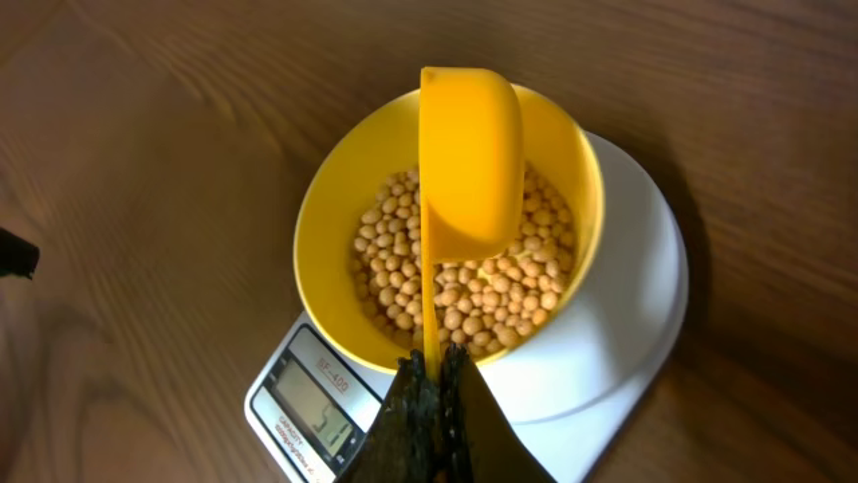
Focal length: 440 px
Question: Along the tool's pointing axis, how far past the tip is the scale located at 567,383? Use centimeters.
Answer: 5.6 centimeters.

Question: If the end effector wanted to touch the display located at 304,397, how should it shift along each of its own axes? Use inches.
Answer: 2.4 inches to the left / 3.7 inches down / 3.7 inches forward.

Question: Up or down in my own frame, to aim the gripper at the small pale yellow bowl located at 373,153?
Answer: Up.

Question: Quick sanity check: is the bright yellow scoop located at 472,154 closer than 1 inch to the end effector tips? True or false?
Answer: False.

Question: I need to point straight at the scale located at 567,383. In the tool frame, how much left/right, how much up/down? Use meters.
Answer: 0.054 meters to the right / 0.047 meters down.

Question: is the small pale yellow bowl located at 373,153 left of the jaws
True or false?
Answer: True.

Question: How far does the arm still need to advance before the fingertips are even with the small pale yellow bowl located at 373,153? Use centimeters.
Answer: 12.5 centimeters.

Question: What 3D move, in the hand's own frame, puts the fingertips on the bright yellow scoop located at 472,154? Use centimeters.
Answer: 1.3 centimeters to the right / 4.3 centimeters up / 4.5 centimeters forward.

